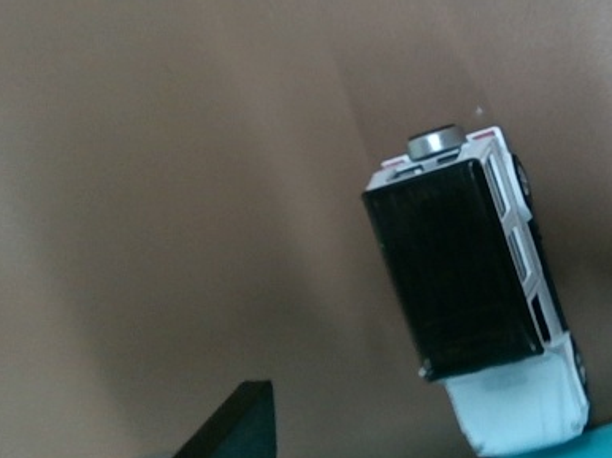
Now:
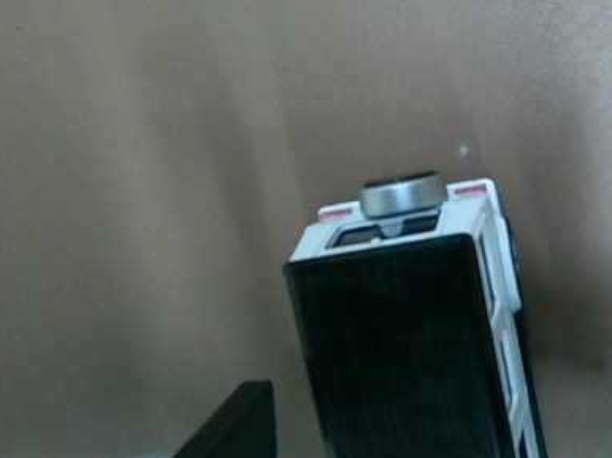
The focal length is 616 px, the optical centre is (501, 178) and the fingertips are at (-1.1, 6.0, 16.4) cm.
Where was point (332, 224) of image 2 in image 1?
[390, 169]
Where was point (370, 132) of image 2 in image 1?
[411, 105]
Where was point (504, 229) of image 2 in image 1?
[510, 160]
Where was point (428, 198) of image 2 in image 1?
[451, 142]
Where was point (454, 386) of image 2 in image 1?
[480, 262]
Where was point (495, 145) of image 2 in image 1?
[502, 105]
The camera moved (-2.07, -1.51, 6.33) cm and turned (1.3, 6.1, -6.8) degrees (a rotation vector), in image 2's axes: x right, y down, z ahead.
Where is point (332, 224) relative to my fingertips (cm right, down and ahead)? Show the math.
Same point in image 1: (390, 169)
Lens distortion: small
Without the rotation = (390, 169) rotated by (-1.3, -6.1, 6.8) degrees = (322, 166)
Disparity in y = 166 - 224 = -58 px
Pixels from centre = 166 - 178 = -12 px
Depth = (focal length * move down - pixels from centre * move ahead) / disparity = (616 * (-1.51) - (-12) * 6.33) / (-58) = (-930.16 - (-75.96)) / (-58) = -854.2 / (-58) = 14.7 cm
Right of the camera = (x - centre x) * depth / focal length = (332 - 501) * 14.7 / 616 = -4.0 cm
Down from the camera = (y - centre y) * depth / focal length = (224 - 178) * 14.7 / 616 = 1.1 cm
Offset = (right, down, depth) - fingertips = (-4.0, 1.1, 14.7) - (-1.1, 6.0, 16.4) = (-2.9, -4.9, -1.7) cm
Is that point where the fingertips would close? no
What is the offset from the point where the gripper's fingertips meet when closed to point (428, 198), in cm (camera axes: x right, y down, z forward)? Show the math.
Same point in image 1: (451, 142)
Lens distortion: small
Without the rotation = (451, 142) rotated by (-1.3, -6.1, 6.8) degrees = (388, 146)
Disparity in y = 146 - 198 = -52 px
Pixels from centre = 146 - 178 = -32 px
Depth = (focal length * move down - pixels from centre * move ahead) / disparity = (616 * (-1.51) - (-32) * 6.33) / (-52) = (-930.16 - (-202.56)) / (-52) = -727.6 / (-52) = 14.0 cm
Right of the camera = (x - centre x) * depth / focal length = (428 - 501) * 14.0 / 616 = -1.7 cm
Down from the camera = (y - centre y) * depth / focal length = (198 - 178) * 14.0 / 616 = 0.5 cm
Offset = (right, down, depth) - fingertips = (-1.7, 0.5, 14.0) - (-1.1, 6.0, 16.4) = (-0.6, -5.5, -2.4) cm
Is that point where the fingertips would close? no
